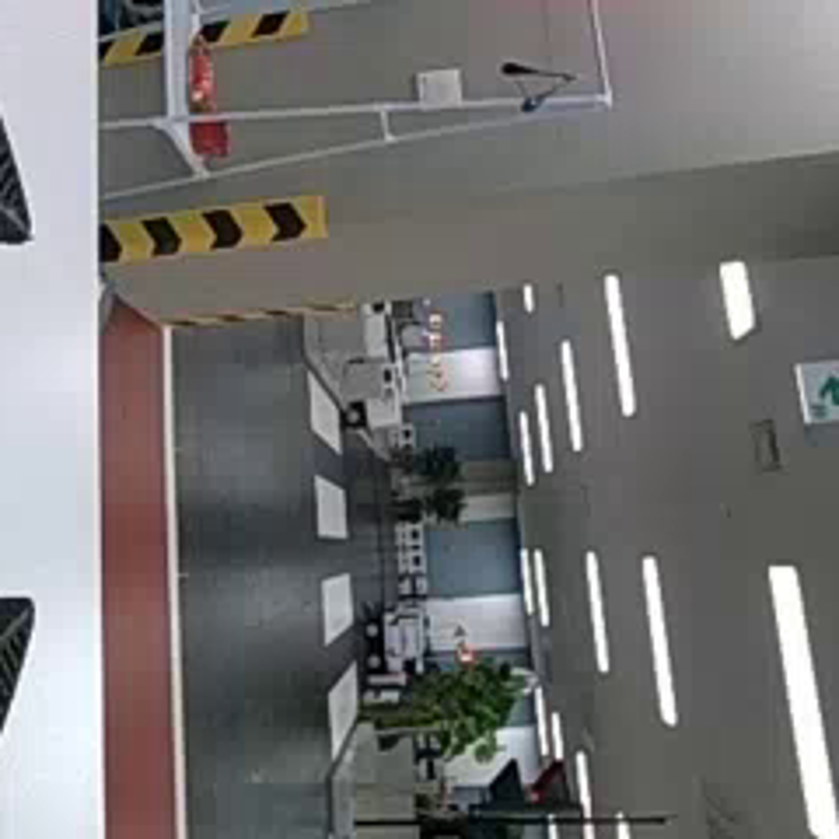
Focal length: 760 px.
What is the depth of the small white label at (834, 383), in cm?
285.6
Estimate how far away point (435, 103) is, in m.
2.029
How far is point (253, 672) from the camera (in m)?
4.275
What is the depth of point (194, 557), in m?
3.491
